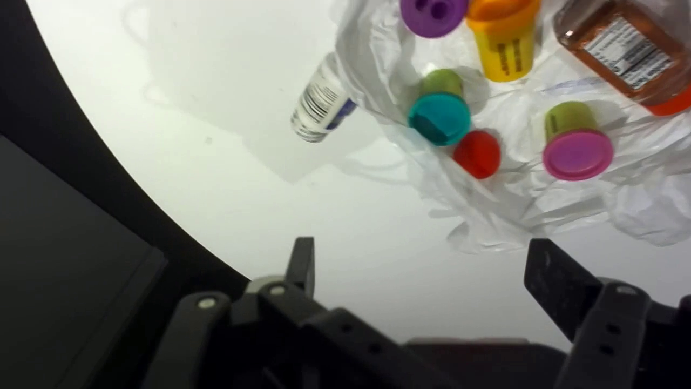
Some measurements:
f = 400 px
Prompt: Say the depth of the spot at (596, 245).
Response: 47.8 cm

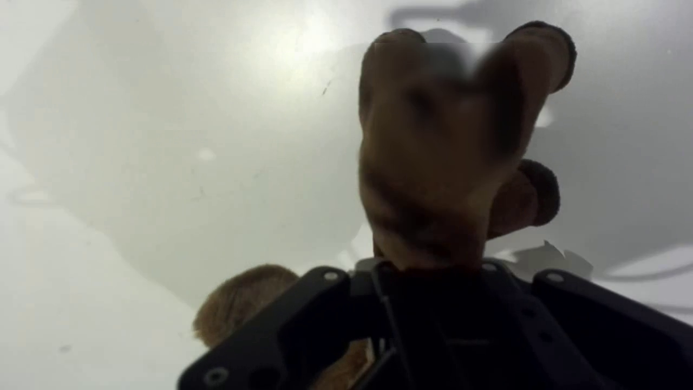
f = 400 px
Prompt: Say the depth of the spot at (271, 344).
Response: 9.2 cm

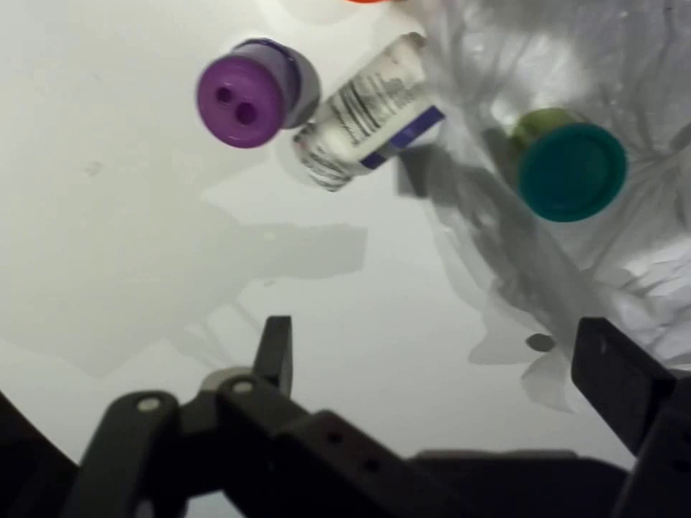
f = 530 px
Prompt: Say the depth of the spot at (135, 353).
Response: 44.1 cm

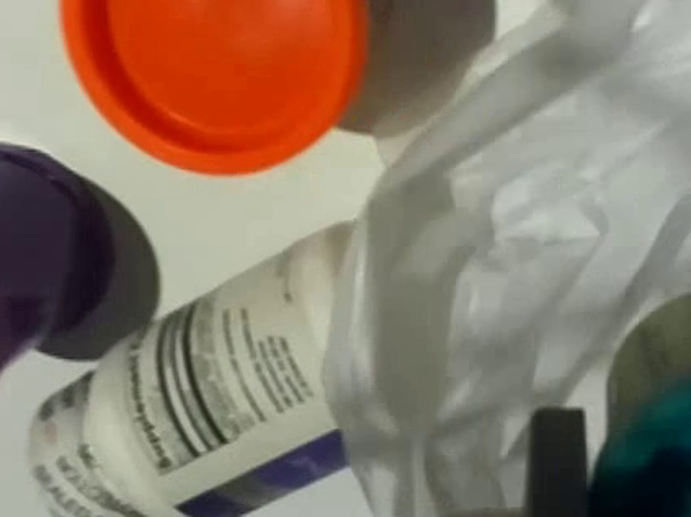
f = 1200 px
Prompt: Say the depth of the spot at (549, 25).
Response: 23.8 cm

